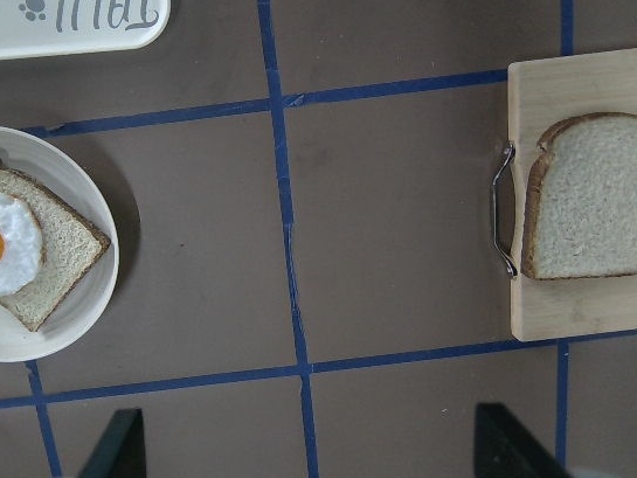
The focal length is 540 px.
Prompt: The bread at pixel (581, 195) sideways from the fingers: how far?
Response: The off-center distance of the bread at pixel (581, 195) from the gripper centerline is 24.3 cm to the right.

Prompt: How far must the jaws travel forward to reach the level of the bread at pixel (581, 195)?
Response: Only counting the approach direction, the bread at pixel (581, 195) is forward of the fingertip plane by 28.2 cm.

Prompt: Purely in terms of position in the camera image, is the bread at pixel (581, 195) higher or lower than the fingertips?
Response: The bread at pixel (581, 195) is higher in the camera image.

